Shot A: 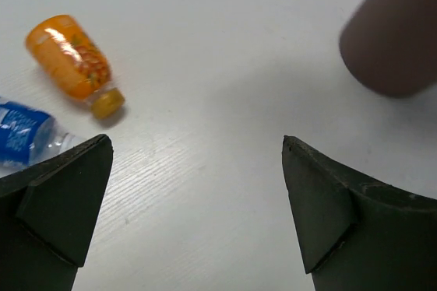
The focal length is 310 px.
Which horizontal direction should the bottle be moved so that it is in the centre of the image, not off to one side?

Right.

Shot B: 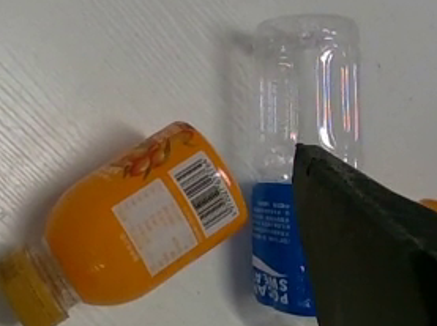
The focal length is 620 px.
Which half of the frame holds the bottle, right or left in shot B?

Left.

